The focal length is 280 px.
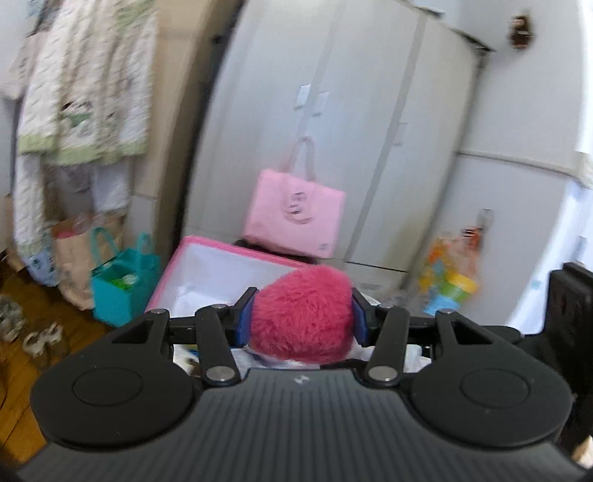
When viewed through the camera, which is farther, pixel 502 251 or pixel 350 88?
pixel 350 88

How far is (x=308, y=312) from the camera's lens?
5.04 inches

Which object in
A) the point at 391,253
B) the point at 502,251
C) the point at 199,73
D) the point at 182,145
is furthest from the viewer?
the point at 391,253

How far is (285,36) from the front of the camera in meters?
0.848

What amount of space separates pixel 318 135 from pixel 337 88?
0.203 metres

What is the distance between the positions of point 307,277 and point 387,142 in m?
1.050

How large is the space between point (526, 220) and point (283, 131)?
916 millimetres

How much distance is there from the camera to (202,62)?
3.337 feet

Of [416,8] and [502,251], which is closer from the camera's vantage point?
[502,251]

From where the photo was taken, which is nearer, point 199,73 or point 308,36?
point 308,36

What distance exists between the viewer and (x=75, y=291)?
79.6 centimetres

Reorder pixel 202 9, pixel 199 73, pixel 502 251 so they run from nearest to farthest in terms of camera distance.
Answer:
pixel 502 251, pixel 202 9, pixel 199 73

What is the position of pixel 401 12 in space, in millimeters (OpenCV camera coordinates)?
(436, -922, 846)

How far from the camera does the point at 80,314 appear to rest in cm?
93.6

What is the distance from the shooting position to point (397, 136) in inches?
41.42

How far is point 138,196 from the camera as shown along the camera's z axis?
1.083 m

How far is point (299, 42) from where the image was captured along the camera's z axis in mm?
863

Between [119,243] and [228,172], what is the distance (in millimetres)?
578

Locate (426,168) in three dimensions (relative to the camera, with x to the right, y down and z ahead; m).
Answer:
(0.568, -0.269, 1.122)

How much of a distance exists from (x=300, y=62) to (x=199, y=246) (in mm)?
822

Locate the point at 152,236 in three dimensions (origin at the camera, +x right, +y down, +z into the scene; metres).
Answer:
(-0.680, 0.037, 1.159)

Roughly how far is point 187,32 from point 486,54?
1.393 meters

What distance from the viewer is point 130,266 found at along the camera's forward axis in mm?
909
